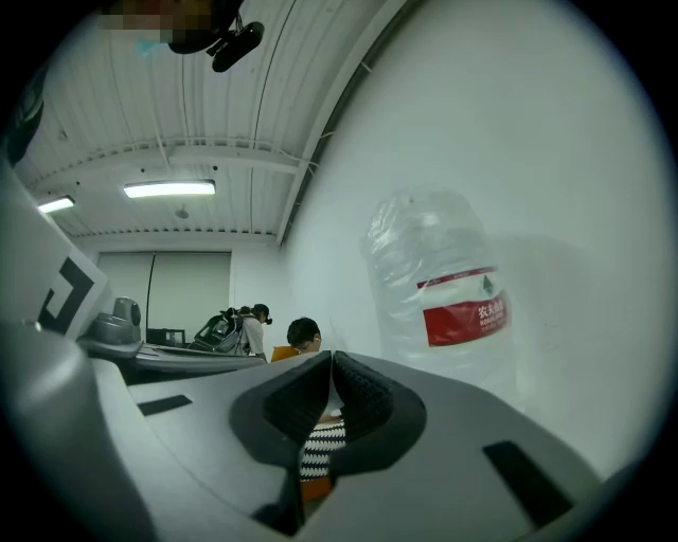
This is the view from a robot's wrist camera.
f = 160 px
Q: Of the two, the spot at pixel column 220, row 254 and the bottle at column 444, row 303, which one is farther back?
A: Between the bottle at column 444, row 303 and the spot at pixel column 220, row 254, the one that lies farther from the camera is the spot at pixel column 220, row 254.
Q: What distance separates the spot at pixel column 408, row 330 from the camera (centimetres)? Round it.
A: The spot at pixel column 408, row 330 appears at a camera distance of 24 cm.
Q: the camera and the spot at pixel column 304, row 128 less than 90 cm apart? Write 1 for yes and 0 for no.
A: 0
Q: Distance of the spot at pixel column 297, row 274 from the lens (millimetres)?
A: Looking through the camera, the spot at pixel column 297, row 274 is about 2088 mm away.
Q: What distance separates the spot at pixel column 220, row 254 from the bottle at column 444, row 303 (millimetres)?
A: The spot at pixel column 220, row 254 and the bottle at column 444, row 303 are 3465 mm apart.
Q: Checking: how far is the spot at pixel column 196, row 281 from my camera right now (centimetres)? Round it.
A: Measured from the camera, the spot at pixel column 196, row 281 is 235 cm away.
